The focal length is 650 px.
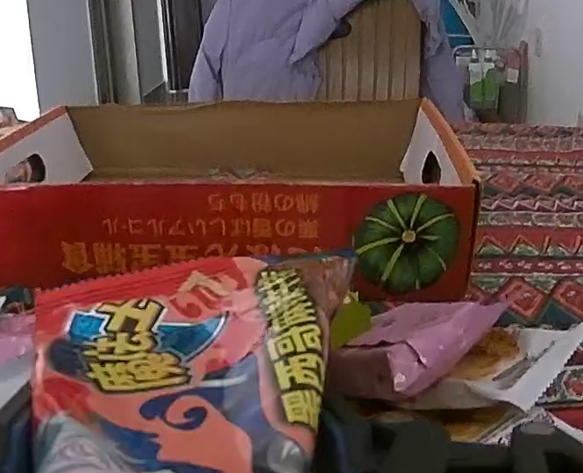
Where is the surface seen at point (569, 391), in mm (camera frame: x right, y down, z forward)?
(137, 74, 290)

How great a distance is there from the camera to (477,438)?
22.8cm

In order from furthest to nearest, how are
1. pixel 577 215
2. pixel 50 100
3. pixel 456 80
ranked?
pixel 50 100 > pixel 456 80 > pixel 577 215

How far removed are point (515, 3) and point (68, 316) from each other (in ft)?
7.64

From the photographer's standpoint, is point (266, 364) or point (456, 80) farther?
point (456, 80)

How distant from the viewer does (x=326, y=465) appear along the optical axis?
0.10 metres

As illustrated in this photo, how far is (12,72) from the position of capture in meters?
2.75

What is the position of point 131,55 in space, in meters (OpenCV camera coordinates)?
(-1.028, -1.199, 4.095)

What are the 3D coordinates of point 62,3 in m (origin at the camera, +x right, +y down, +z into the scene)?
(-1.146, -1.215, 3.061)

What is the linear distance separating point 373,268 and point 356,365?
12.5 cm

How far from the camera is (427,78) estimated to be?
127.8 cm

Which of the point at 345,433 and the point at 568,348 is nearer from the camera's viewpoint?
the point at 345,433

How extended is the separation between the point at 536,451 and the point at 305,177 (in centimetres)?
50.5

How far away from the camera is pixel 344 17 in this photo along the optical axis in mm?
1264

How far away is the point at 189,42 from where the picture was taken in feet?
15.85

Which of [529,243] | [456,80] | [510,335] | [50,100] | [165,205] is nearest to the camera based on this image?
[510,335]

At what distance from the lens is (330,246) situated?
0.36m

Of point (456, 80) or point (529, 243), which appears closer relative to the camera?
point (529, 243)

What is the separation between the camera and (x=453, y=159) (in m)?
0.40

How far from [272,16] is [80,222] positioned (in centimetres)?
102.9

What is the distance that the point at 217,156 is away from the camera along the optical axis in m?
0.58

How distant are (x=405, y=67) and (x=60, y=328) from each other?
4.054ft
